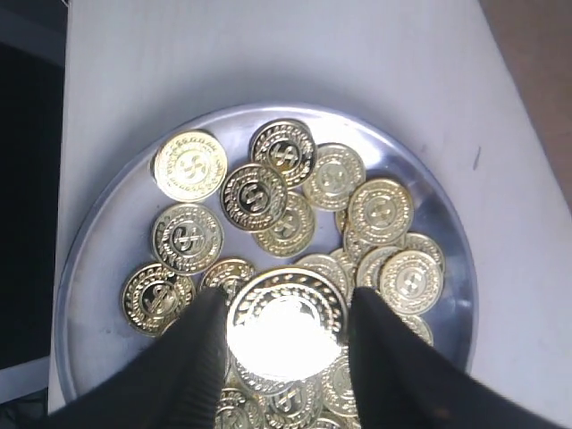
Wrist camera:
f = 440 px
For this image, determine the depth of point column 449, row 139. It's 24.3 centimeters away.
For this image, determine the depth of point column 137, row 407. It's 6.5 centimeters away.
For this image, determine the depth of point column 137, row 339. It's 20.6 centimeters away.
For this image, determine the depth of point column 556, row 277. It's 25.5 centimeters away.
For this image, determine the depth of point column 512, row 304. It's 24.9 centimeters away.
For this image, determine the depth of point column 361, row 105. It's 23.4 centimeters away.
